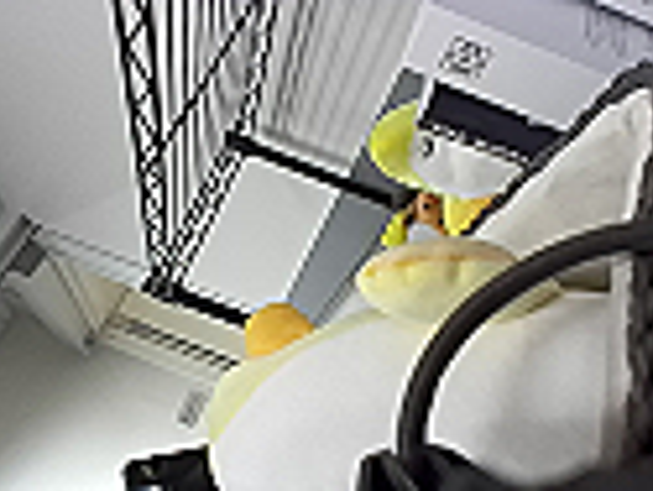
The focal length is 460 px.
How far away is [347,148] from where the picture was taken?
2.835ft

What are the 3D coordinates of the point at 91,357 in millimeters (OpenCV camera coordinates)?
(-1390, 665, 2703)

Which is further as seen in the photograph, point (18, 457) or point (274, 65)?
point (18, 457)

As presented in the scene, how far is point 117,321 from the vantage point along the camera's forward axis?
275.2 centimetres

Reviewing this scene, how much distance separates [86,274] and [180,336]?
82.9 cm

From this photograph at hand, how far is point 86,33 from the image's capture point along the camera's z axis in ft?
2.626

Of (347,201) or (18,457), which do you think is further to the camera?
(18,457)

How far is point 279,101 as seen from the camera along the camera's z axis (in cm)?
81.6

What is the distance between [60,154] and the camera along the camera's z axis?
115.3 centimetres

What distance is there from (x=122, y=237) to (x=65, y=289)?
0.791m

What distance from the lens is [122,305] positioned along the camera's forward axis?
2777 millimetres

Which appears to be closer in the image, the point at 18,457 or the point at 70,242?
the point at 70,242

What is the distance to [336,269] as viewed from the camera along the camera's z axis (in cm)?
118.0

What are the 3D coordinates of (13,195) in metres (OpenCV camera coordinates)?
(-0.972, -0.154, 1.422)

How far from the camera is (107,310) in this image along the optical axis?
2585mm

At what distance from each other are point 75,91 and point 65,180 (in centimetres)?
39.8

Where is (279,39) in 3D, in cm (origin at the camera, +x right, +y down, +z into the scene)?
(-7.2, -31.6, 70.1)

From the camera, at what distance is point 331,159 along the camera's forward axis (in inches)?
35.57

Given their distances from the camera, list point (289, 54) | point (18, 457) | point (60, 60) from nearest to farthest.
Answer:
point (289, 54)
point (60, 60)
point (18, 457)

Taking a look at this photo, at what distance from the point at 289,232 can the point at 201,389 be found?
2000mm

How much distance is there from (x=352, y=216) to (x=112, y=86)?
540 millimetres

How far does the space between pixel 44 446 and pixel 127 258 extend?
157.2 centimetres

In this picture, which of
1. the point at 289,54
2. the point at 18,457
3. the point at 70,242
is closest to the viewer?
the point at 289,54
